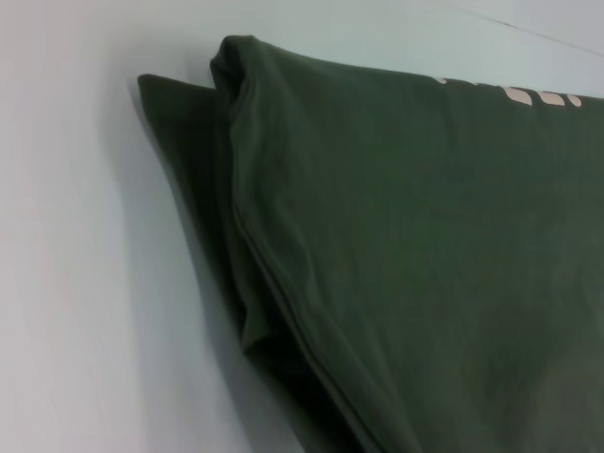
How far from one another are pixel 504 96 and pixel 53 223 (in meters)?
0.308

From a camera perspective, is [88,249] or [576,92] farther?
[576,92]

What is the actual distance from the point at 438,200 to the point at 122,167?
17.7 centimetres

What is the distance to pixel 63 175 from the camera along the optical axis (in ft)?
0.716

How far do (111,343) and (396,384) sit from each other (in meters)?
0.124

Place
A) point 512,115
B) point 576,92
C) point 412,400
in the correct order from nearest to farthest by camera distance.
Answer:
1. point 412,400
2. point 512,115
3. point 576,92

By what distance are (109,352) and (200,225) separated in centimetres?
6.4

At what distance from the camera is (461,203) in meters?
0.337

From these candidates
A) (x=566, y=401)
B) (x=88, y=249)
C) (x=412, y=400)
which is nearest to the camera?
(x=88, y=249)

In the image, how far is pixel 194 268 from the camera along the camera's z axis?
23.2 centimetres

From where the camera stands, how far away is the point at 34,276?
0.197 metres

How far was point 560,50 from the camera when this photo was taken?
53.5 centimetres

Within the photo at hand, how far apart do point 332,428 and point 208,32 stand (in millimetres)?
197

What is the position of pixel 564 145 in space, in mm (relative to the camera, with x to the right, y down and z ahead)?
(197, -61, 424)

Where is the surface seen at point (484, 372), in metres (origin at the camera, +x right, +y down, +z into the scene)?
(0.096, 0.073, 0.295)

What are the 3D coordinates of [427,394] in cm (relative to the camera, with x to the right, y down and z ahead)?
(6.1, 7.6, 26.5)

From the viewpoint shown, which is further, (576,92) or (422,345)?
(576,92)

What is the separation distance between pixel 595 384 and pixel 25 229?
319 mm

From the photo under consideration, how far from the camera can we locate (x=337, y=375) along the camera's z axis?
227 millimetres

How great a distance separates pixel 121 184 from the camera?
23.0cm

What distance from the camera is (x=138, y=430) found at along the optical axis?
0.640 ft

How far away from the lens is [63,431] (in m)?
0.183

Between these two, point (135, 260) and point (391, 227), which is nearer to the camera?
point (135, 260)
